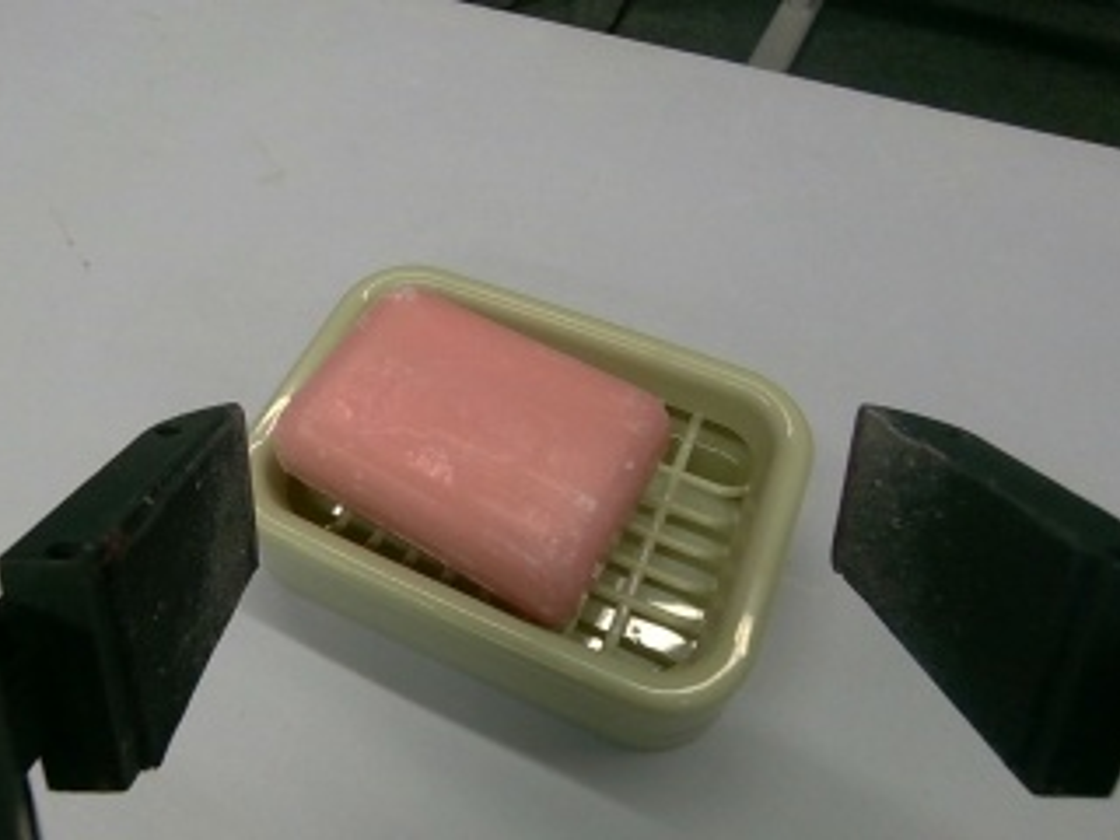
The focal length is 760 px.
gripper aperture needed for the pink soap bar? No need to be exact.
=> 5 centimetres
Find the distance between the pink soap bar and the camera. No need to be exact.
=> 16 centimetres
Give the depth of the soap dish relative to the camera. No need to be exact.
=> 15 centimetres
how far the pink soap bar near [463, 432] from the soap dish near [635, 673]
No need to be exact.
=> 6 centimetres
